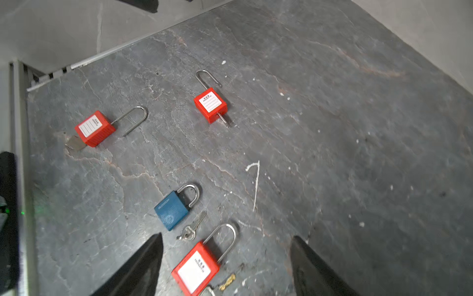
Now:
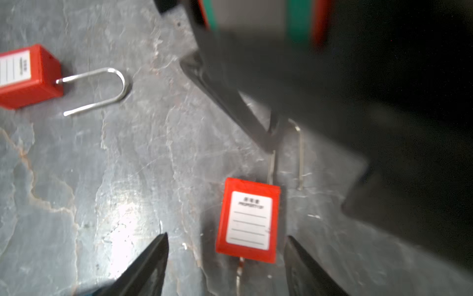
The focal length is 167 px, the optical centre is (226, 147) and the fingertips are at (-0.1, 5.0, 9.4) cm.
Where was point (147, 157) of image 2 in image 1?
[170, 135]
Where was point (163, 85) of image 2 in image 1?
[163, 103]
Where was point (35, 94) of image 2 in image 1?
[105, 132]
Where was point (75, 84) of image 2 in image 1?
[118, 122]
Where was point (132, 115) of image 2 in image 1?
[154, 122]
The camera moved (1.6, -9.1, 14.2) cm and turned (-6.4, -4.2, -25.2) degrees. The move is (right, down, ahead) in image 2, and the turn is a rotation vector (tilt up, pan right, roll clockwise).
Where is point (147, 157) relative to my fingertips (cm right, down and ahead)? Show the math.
In image 1: (170, 135)
Lens distortion: small
With the camera's turn undone = (170, 135) rotated by (6.4, 4.2, 25.2) degrees = (196, 97)
Disparity in y = 97 - 157 = -60 px
Pixels from centre = 97 - 147 = -50 px
Depth = (focal length * move down - pixels from centre * move ahead) / disparity = (167 * (-9.1) - (-50) * 14.2) / (-60) = (-1519.7 - (-710)) / (-60) = -809.7 / (-60) = 13.5 cm
Right of the camera = (x - centre x) * depth / focal length = (147 - 226) * 13.5 / 167 = -6.4 cm
Down from the camera = (y - centre y) * depth / focal length = (157 - 147) * 13.5 / 167 = 0.8 cm
Offset = (right, down, depth) - fingertips = (-6.4, 0.8, 13.5) - (-0.1, 5.0, 9.4) = (-6.3, -4.2, 4.1) cm
Between the fingers? no
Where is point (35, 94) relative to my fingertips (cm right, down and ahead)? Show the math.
In image 1: (105, 132)
Lens distortion: small
With the camera's turn undone = (105, 132) rotated by (6.4, 4.2, 25.2) degrees = (140, 67)
Disparity in x = 140 - 35 = 105 px
Pixels from centre = 140 - 226 = -86 px
Depth = (focal length * move right - pixels from centre * move ahead) / disparity = (167 * 1.6 - (-86) * 14.2) / 105 = (267.2 - (-1221.2)) / 105 = 1488.4 / 105 = 14.2 cm
Right of the camera: about -16.2 cm
Down from the camera: about -4.3 cm
Offset = (right, down, depth) - fingertips = (-16.2, -4.3, 14.2) - (-0.1, 5.0, 9.4) = (-16.1, -9.3, 4.8) cm
Between the fingers? no
